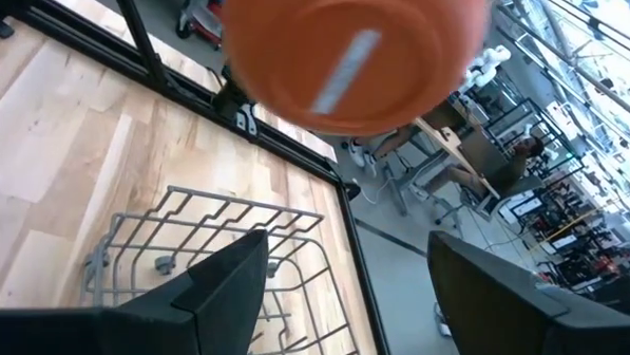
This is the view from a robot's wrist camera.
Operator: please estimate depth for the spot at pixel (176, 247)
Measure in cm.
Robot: approx. 44.9 centimetres
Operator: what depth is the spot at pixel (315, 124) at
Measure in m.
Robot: approx. 0.295 metres
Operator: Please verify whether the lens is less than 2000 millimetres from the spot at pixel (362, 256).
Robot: yes
